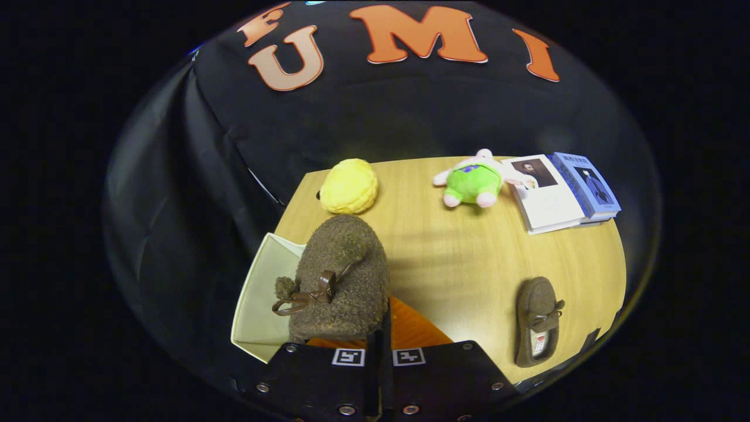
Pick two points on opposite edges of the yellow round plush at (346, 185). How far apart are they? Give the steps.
Physical span ≈ 14.4 cm
Edges: (321, 185), (378, 187)
Span in pixels = √((378 − 321)² + (187 − 185)²) = 57 px
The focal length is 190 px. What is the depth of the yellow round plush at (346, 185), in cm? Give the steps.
Distance from the camera = focal length × physical span / span in pixels = 190 × 14.4 / 57 = 48.0 cm
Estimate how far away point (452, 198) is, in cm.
41.1
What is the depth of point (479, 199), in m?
0.352
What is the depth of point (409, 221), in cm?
46.1
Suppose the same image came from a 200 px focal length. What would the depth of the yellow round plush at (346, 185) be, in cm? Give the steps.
Distance from the camera = focal length × physical span / span in pixels = 200 × 14.4 / 57 = 50.5 cm
